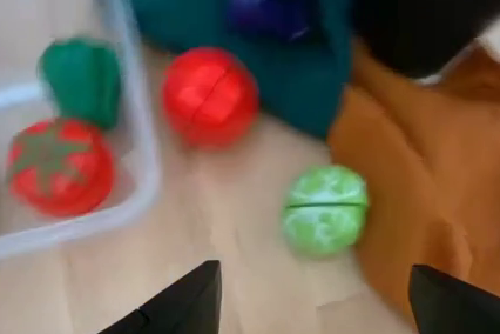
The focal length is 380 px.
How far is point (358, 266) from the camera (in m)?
0.24
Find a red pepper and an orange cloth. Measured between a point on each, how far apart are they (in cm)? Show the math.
Red pepper: at (211, 94), depth ≈ 20.8 cm
Orange cloth: at (468, 189), depth ≈ 23.3 cm
Difference in the image plane ≈ 16.1 cm
Depth difference = 23.3 - 20.8 = 2.5 cm
Distance = √(difference in the image plane² + depth difference²) = √(16.1² + 2.5²) = 16.3 cm
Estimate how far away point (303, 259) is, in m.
0.24
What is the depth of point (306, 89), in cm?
23.1
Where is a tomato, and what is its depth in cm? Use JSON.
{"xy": [61, 166], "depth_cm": 19.6}
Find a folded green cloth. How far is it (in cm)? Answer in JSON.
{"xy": [292, 71], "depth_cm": 23.3}
